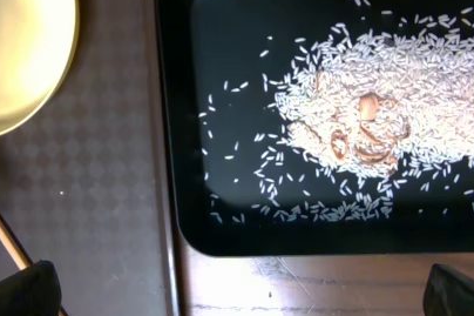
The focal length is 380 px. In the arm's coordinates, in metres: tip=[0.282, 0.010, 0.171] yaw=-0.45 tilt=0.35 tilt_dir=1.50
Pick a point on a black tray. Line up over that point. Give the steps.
Black tray: pixel (225, 6)
Where the gripper would land: (272, 179)
Offset right in the picture ≈ -0.034 m
Offset up in the picture ≈ 0.120 m
Picture right, in the arm's axes = (cos(yaw), sin(yaw)) = (cos(-0.45), sin(-0.45)) = (0.900, -0.435)
Picture up, in the arm's axes = (-sin(yaw), cos(yaw)) = (0.435, 0.900)
Move = offset right × picture right + offset up × picture up = -0.034 × (0.900, -0.435) + 0.120 × (0.435, 0.900) = (0.022, 0.123) m
Target = tip + move = (0.282, 0.010) + (0.022, 0.123) = (0.304, 0.133) m
Length of the move = √(0.022² + 0.123²) = 0.125 m
Lined up before the move (within 0.02 m)? 0.125 ≥ 0.02, so no
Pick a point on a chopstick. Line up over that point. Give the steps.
Chopstick: pixel (1, 230)
Where the gripper would land: (272, 179)
Offset right in the picture ≈ -0.221 m
Offset up in the picture ≈ -0.050 m
Picture right, in the arm's axes = (cos(yaw), sin(yaw)) = (cos(-0.45), sin(-0.45)) = (0.900, -0.435)
Picture up, in the arm's axes = (-sin(yaw), cos(yaw)) = (0.435, 0.900)
Move = offset right × picture right + offset up × picture up = -0.221 × (0.900, -0.435) + (-0.050) × (0.435, 0.900) = (-0.221, 0.051) m
Target = tip + move = (0.282, 0.010) + (-0.221, 0.051) = (0.061, 0.061) m
Length of the move = √((-0.221)² + 0.051²) = 0.227 m
Lined up before the move (within 0.02 m)? 0.227 ≥ 0.02, so no
